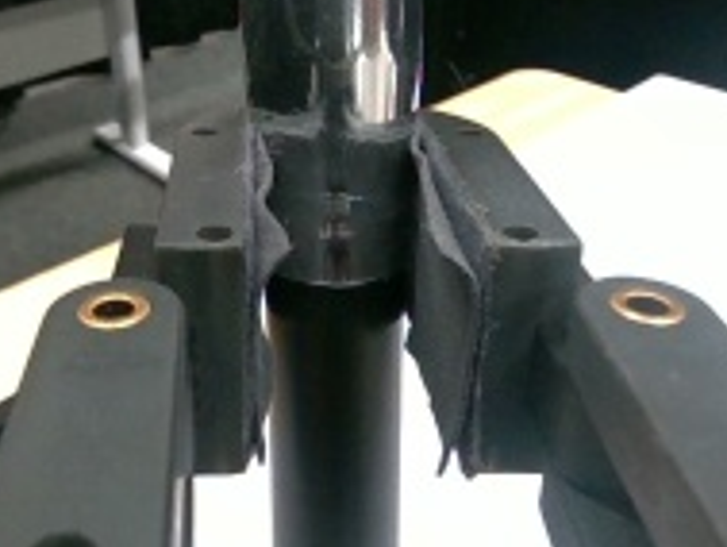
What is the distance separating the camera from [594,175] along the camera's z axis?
0.460 metres

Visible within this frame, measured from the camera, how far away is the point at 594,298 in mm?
79

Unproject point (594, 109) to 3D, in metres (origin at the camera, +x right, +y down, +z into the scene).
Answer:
(0.142, -0.103, 0.532)

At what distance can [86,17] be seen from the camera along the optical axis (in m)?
1.674

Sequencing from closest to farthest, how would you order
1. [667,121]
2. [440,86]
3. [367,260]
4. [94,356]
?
[94,356] → [367,260] → [667,121] → [440,86]

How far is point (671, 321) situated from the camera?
77 millimetres

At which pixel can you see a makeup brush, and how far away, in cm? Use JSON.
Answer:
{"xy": [332, 44], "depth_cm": 8.1}

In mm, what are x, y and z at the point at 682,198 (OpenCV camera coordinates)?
(160, -39, 441)

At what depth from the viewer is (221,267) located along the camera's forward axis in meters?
0.077

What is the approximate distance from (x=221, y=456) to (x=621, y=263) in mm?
331

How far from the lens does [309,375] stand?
0.307ft

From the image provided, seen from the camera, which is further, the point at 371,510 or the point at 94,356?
the point at 371,510

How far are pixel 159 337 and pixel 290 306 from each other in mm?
26

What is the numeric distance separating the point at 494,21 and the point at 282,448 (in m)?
1.405

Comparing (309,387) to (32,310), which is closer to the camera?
(309,387)

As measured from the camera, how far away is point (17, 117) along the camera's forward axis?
203.2 centimetres

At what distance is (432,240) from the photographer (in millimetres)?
88

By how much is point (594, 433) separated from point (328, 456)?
3.0 cm
